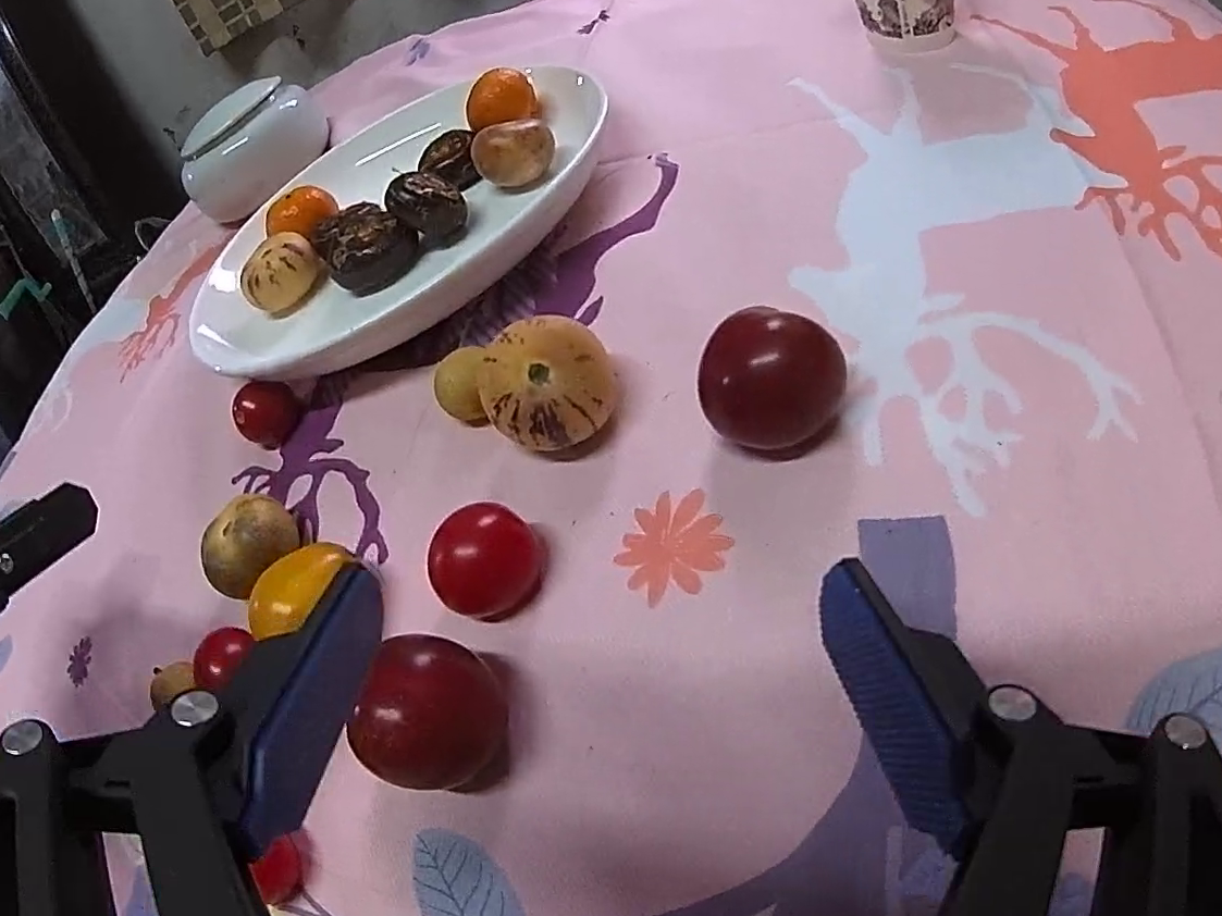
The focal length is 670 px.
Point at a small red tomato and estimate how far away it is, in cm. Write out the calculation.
Location: (483, 559)
Endpoints: (443, 521), (523, 601)
Apparent span = √((523 − 443)² + (601 − 521)²) = 113 px
True span ≈ 3.1 cm
Distance = focal length × true span / apparent span = 670 × 3.1 / 113 = 18.4 cm
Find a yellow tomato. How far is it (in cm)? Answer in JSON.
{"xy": [296, 579], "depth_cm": 17.8}
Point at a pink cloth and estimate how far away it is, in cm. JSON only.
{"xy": [1167, 358], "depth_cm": 14.1}
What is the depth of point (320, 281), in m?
0.339
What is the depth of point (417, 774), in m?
0.133
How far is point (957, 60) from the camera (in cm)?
27.3
